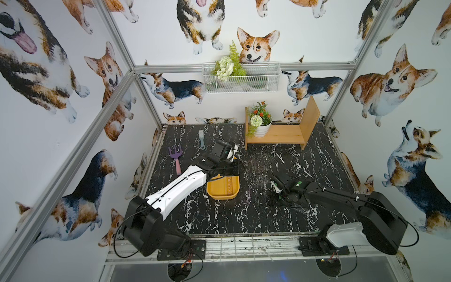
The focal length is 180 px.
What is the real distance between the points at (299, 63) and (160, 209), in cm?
95.0
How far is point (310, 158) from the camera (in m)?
1.05
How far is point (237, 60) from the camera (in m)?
0.80
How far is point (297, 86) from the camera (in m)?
1.07
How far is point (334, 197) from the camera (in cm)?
52.7
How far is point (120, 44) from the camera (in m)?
0.83
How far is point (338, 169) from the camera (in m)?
1.01
